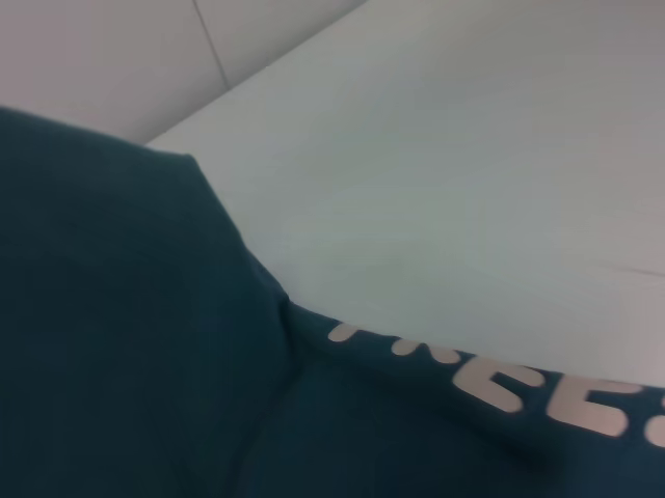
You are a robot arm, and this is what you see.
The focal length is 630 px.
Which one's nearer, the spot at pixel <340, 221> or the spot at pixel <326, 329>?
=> The spot at pixel <326, 329>
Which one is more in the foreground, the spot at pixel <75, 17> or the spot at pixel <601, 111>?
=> The spot at pixel <601, 111>
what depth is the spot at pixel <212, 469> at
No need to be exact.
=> Roughly 12 in
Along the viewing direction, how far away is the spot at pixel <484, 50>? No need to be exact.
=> Roughly 26 in
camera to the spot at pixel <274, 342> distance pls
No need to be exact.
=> Roughly 13 in
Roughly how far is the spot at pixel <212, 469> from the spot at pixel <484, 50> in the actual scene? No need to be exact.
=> Roughly 21 in
